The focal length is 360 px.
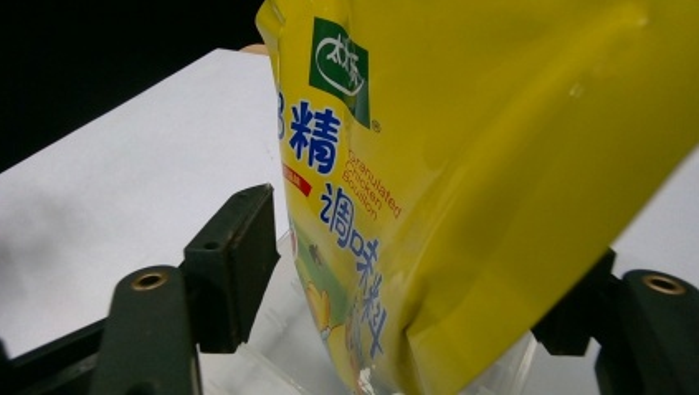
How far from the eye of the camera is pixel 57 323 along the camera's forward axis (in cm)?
27.3

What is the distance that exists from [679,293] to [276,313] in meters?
0.216

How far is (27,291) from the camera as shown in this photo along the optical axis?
0.994ft

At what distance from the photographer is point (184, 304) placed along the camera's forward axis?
6.1 centimetres

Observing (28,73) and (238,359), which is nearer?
(238,359)

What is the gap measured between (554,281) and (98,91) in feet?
2.714

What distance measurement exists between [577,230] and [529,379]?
18.3 cm

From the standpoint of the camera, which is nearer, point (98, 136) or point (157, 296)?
point (157, 296)

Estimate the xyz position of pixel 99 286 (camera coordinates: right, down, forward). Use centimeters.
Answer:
(-20.4, 7.3, 29.0)

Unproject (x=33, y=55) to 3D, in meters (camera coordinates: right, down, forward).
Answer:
(-0.520, -0.234, 0.585)

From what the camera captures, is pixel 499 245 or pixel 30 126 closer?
pixel 499 245

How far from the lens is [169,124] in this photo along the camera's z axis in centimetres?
46.5

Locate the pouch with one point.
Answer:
[494,164]

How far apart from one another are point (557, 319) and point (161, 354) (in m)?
0.073

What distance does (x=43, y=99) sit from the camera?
606 millimetres

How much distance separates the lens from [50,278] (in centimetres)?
30.9

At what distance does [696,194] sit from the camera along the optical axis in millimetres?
244

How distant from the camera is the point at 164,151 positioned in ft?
1.381
